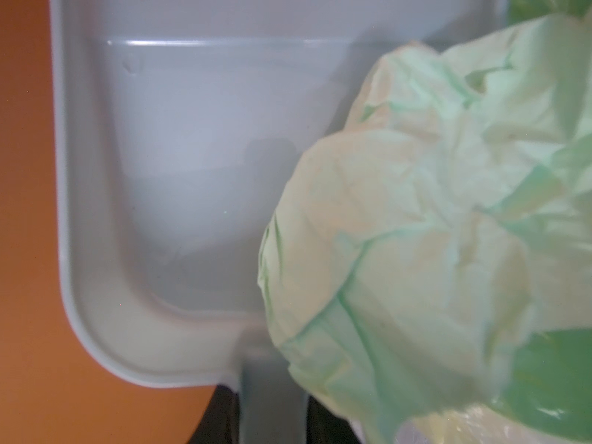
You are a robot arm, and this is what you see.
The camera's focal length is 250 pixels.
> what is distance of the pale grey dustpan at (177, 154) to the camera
9.4 cm
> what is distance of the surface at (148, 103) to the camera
9.2 cm
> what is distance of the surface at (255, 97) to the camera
9.5 cm
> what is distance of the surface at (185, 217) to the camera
9.7 cm
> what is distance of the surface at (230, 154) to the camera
9.5 cm
